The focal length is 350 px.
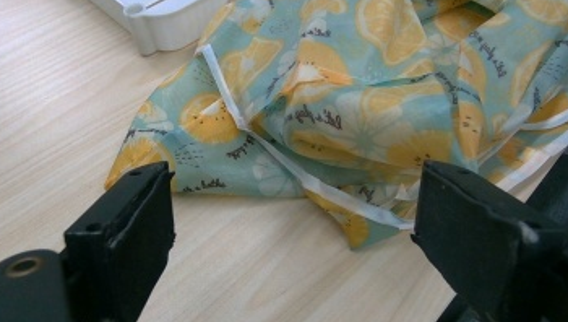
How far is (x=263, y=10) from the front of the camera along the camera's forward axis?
9.96 inches

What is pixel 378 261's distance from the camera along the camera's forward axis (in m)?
0.190

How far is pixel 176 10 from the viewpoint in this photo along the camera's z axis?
24.7cm

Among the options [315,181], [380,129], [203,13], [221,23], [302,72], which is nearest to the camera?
[380,129]

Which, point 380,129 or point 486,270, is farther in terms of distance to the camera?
point 380,129

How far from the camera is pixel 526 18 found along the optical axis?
20.3 centimetres

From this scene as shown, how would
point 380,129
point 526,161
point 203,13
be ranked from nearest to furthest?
point 380,129 < point 526,161 < point 203,13

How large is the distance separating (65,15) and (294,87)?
0.268m

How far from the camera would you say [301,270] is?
18.5 cm

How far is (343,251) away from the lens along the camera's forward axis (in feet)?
0.631

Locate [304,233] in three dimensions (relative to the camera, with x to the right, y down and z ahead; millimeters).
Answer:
(11, 40, 197)

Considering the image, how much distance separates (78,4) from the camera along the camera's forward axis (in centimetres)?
31.3

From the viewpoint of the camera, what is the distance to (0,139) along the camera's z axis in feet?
0.733

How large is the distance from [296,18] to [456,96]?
112mm

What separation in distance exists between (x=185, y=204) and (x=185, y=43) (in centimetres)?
13.9

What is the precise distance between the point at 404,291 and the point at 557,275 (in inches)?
4.90

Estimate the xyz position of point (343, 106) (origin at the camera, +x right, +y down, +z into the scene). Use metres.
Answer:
(0.022, -0.021, 0.136)

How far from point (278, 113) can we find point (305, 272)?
0.274ft

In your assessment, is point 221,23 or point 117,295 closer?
point 117,295

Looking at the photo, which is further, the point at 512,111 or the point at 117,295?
the point at 512,111

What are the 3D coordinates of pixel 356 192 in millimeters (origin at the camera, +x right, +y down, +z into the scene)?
(39, 17, 192)

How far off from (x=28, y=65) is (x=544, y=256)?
0.329 m

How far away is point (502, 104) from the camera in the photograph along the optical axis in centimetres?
19.2
